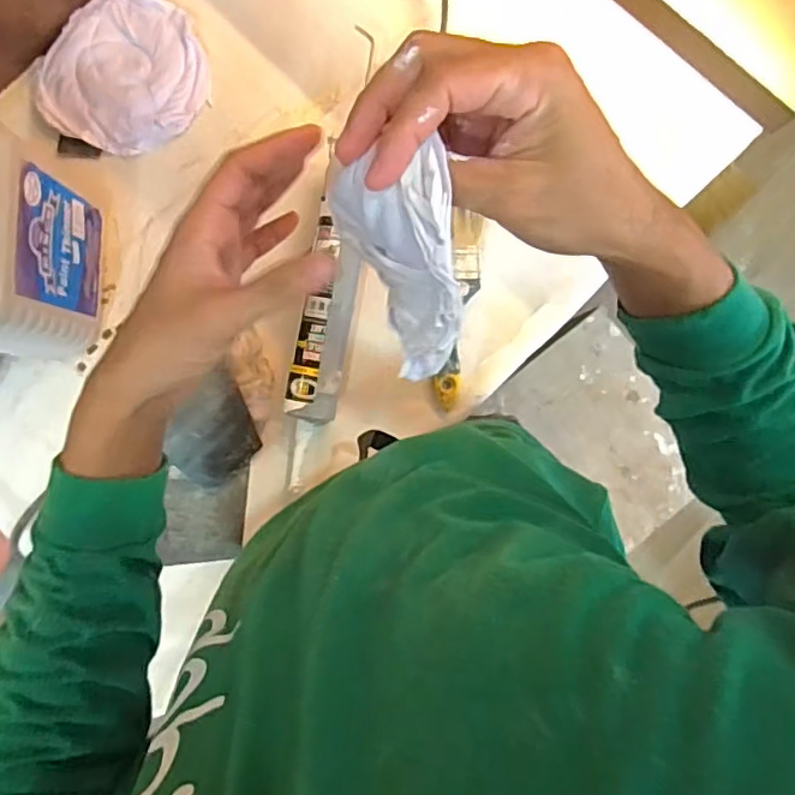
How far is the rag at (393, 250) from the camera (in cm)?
30.4
